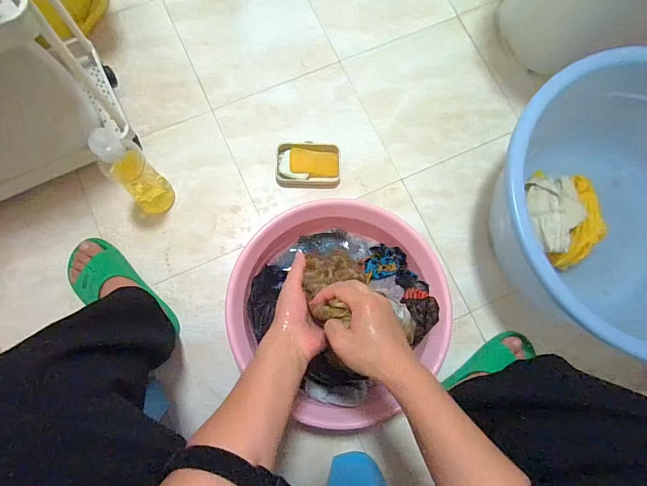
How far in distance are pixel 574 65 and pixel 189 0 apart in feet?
2.566

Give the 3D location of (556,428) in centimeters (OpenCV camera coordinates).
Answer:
(31.5, 25.3, 51.2)

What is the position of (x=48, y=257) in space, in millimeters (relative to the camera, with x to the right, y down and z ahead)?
(-544, 30, 703)

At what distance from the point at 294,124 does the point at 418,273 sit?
1.311 ft

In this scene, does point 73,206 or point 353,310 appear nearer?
point 353,310

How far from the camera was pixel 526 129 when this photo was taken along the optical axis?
1.986 feet

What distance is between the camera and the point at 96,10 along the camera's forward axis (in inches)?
32.10

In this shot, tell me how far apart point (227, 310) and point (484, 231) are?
0.529 metres

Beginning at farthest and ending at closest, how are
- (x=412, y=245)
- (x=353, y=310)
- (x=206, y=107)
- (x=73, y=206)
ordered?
(x=206, y=107)
(x=73, y=206)
(x=412, y=245)
(x=353, y=310)

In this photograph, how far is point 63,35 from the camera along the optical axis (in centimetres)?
72.6

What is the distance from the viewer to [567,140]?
0.901 meters

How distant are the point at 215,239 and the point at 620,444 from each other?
677mm

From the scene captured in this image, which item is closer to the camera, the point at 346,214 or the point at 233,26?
the point at 346,214

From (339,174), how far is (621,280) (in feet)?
1.939

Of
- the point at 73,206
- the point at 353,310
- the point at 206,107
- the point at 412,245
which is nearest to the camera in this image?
the point at 353,310

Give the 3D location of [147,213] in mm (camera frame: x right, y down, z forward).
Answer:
(-352, -58, 726)

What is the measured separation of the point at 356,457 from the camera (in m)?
0.645

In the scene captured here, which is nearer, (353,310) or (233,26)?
(353,310)

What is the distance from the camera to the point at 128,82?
0.797 m

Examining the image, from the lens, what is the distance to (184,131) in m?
0.776

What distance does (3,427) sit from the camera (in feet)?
0.920

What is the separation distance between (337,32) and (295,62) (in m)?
0.118

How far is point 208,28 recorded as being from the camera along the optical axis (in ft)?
2.766
